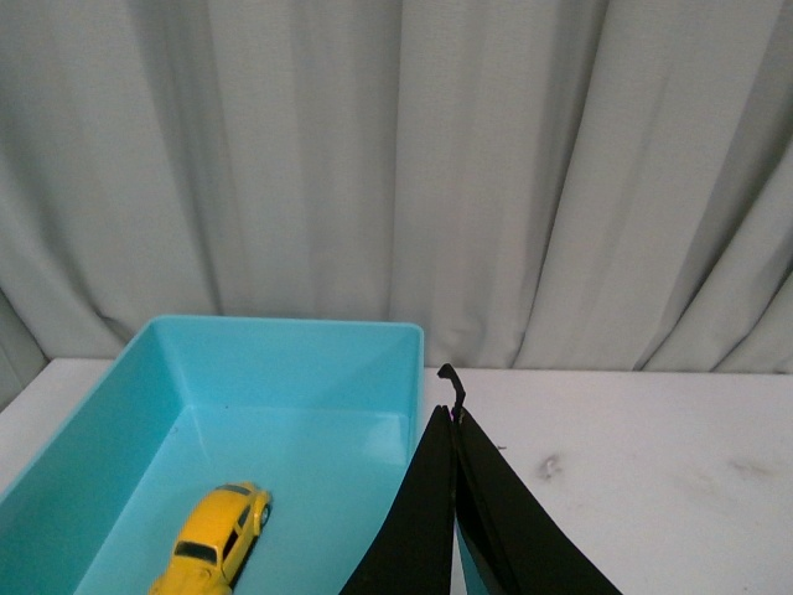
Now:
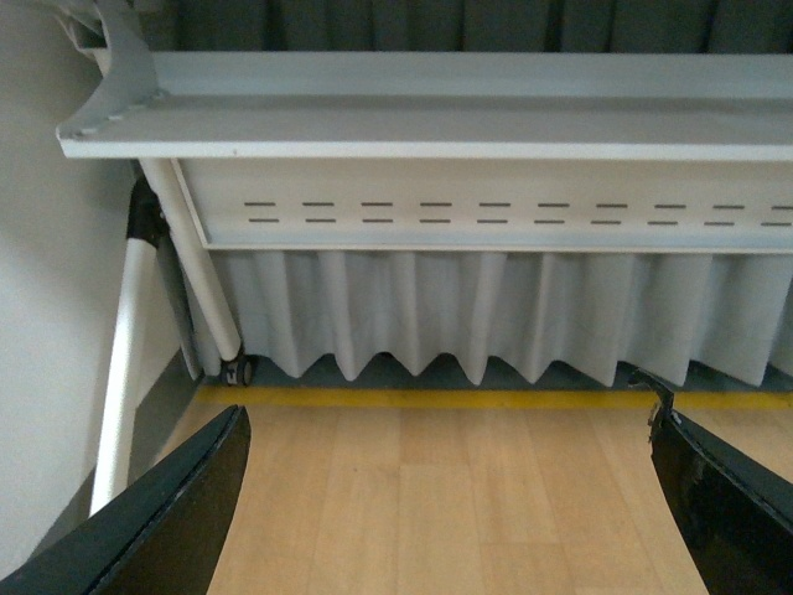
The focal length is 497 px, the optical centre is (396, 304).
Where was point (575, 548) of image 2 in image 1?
out of view
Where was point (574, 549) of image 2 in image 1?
out of view
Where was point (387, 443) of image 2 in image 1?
hidden
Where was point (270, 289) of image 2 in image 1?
hidden
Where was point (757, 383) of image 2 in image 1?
out of view
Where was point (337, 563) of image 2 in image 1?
out of view
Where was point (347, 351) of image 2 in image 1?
hidden
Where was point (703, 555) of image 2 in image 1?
on the gripper
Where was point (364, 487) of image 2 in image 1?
hidden
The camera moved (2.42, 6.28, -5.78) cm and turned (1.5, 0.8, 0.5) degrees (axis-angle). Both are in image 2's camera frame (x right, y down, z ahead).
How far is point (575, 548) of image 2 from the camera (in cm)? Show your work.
In image 1: out of view, so can't triangulate
Depth by eye ≈ 66.2 cm
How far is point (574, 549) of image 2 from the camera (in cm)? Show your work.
In image 1: out of view, so can't triangulate
Depth by eye ≈ 66.0 cm
